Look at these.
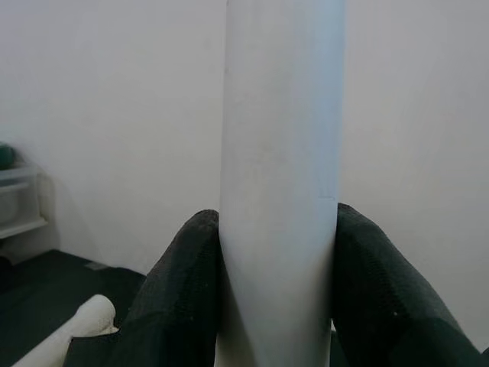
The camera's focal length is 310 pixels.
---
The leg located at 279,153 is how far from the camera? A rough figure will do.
70 mm
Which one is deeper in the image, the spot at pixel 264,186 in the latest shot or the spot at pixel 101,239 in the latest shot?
The spot at pixel 101,239 in the latest shot
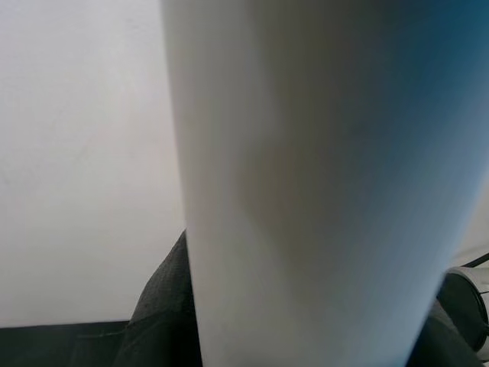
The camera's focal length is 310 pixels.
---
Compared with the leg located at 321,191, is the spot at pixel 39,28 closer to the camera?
No
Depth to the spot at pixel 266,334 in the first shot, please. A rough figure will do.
71 mm
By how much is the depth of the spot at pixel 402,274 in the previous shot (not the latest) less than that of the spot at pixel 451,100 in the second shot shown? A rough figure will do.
23 mm
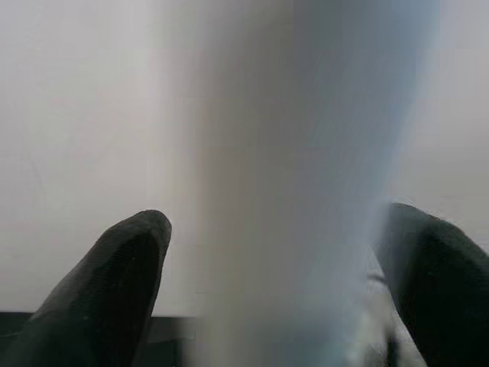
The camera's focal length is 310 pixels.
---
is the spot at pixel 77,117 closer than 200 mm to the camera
No
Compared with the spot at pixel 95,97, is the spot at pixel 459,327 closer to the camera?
Yes
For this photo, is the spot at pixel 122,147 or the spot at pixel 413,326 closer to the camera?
The spot at pixel 413,326
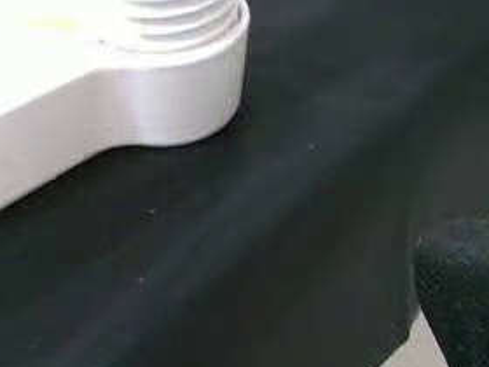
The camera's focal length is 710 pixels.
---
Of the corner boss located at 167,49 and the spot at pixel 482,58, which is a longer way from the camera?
The spot at pixel 482,58
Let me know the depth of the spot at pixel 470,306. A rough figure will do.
92 mm
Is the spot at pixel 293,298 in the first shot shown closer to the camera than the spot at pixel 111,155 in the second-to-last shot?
Yes
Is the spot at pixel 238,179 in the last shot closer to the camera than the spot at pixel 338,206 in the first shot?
No
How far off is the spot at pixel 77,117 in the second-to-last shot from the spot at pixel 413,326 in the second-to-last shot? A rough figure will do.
342 mm
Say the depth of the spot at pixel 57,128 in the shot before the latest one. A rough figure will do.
326 mm
